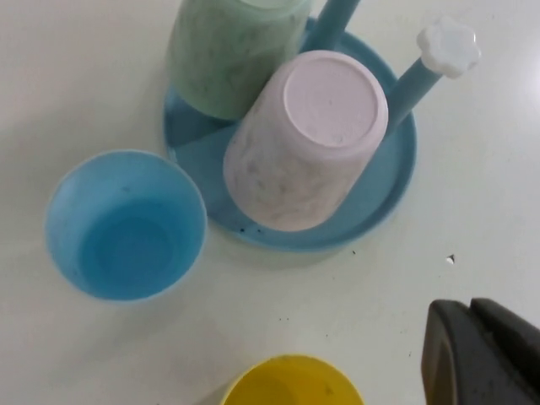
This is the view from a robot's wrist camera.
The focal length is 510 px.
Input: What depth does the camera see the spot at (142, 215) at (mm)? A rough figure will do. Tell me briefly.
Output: About 347mm from the camera.
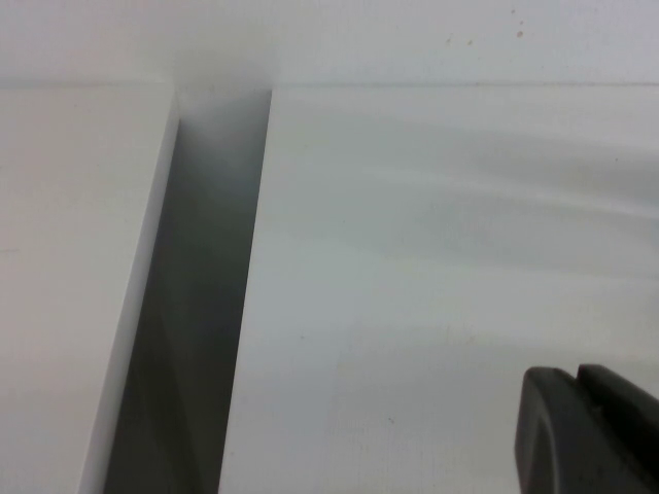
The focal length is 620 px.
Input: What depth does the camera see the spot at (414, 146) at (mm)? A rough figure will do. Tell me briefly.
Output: About 494mm from the camera.
